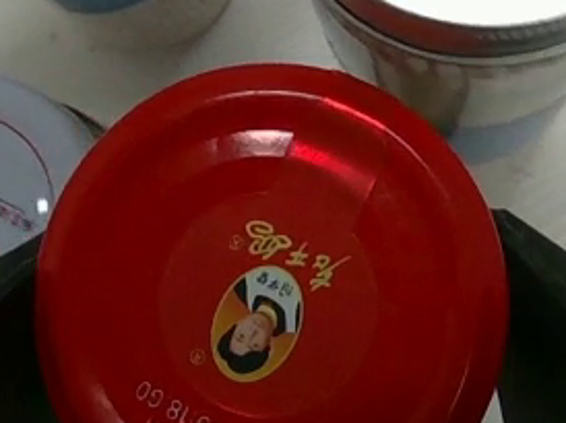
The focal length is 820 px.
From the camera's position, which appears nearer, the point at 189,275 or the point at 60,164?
the point at 189,275

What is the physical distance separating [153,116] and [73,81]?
0.16m

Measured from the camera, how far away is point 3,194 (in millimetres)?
163

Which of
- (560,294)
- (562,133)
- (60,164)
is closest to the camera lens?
(560,294)

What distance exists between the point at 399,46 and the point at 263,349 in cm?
4.4

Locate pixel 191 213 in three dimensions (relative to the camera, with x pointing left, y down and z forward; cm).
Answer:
(1.3, 0.0, 11.4)

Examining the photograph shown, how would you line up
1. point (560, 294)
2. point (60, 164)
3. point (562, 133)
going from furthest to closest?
point (562, 133)
point (60, 164)
point (560, 294)

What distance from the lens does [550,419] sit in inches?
4.20

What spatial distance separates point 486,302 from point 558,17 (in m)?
0.04

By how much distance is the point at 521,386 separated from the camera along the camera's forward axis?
0.12 meters

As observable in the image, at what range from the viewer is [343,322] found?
10.9 cm

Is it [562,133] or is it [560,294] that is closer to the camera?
[560,294]

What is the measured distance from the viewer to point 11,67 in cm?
27.0

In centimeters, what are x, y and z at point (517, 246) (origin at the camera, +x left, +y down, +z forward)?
(-3.5, 0.5, 12.2)

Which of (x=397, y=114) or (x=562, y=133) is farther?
(x=562, y=133)

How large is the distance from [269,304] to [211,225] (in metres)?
0.01

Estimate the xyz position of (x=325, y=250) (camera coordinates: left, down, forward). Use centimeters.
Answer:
(-0.6, 0.5, 11.1)

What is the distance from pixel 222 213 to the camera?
0.11 m

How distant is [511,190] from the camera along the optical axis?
0.781ft

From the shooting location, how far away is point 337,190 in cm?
11.3

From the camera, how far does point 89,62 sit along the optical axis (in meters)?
0.27

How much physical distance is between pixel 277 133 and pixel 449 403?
43 mm
